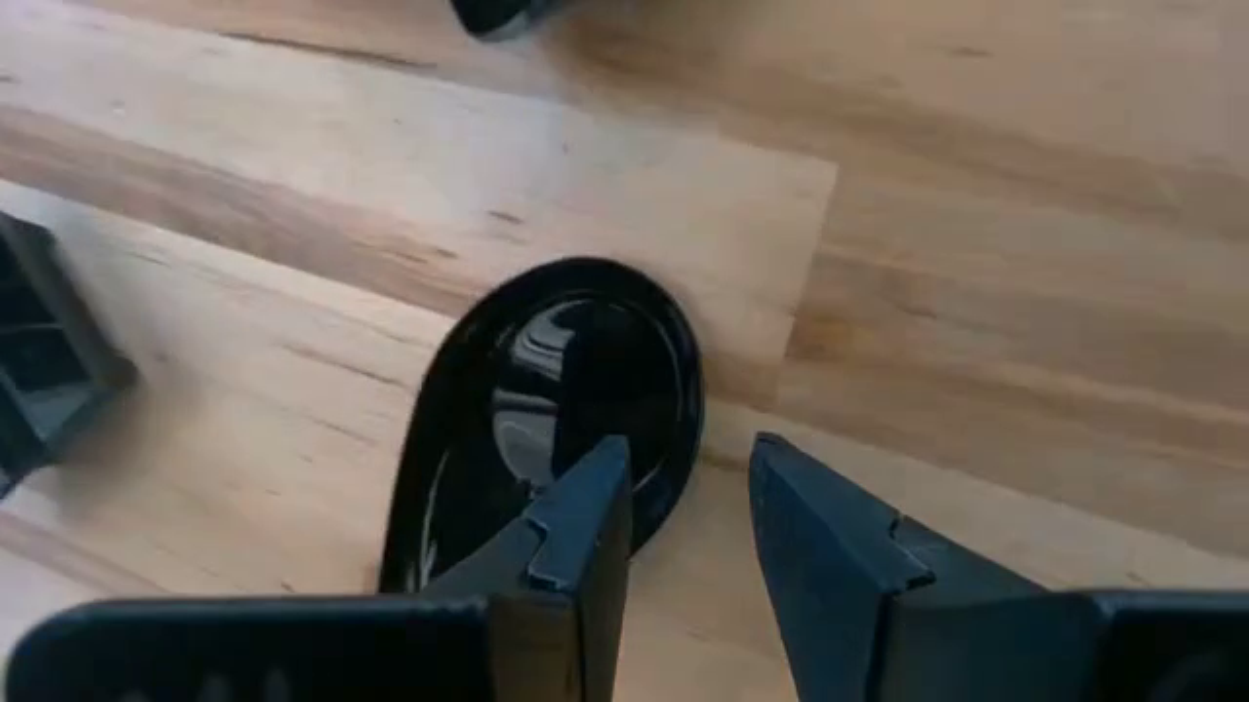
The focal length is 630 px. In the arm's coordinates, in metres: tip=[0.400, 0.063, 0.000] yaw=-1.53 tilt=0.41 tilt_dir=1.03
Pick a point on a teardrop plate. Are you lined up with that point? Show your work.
Teardrop plate: pixel (557, 420)
Where the gripper would land: (702, 451)
Offset right in the picture ≈ -0.028 m
Offset up in the picture ≈ 0.004 m
Picture right, in the arm's axes = (cos(yaw), sin(yaw)) = (cos(-1.53), sin(-1.53)) = (0.041, -0.999)
Picture up, in the arm's axes = (-sin(yaw), cos(yaw)) = (0.999, 0.041)
Move = offset right · picture right + offset up · picture up = -0.028 · (0.041, -0.999) + 0.004 · (0.999, 0.041) = (0.003, 0.028) m
Target = tip + move = (0.400, 0.063) + (0.003, 0.028) = (0.403, 0.091) m
Distance to move = √(0.003² + 0.028²) = 0.028 m
Lined up (within 0.02 m)? 0.028 ≥ 0.02, so no
